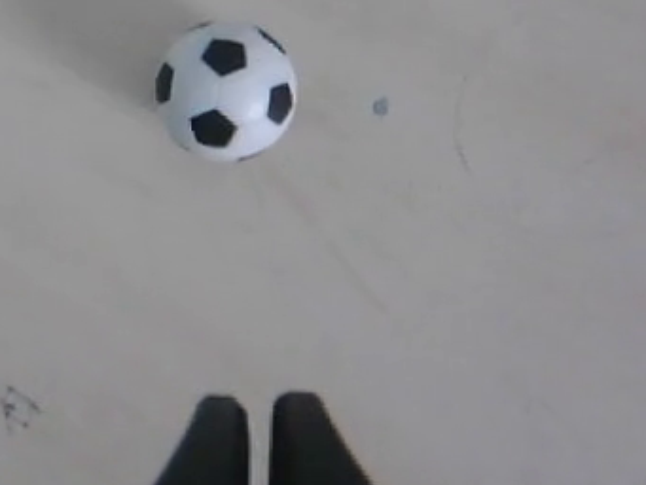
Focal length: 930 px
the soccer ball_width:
3.4 cm
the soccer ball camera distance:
21.7 cm
